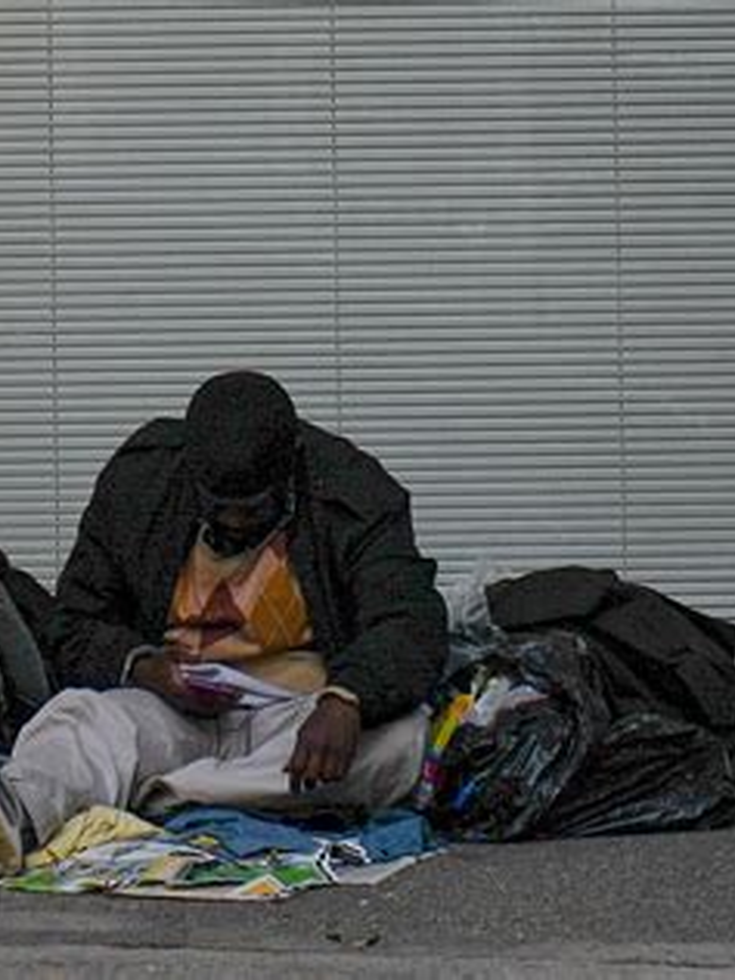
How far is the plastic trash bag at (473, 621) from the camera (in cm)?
1543.0
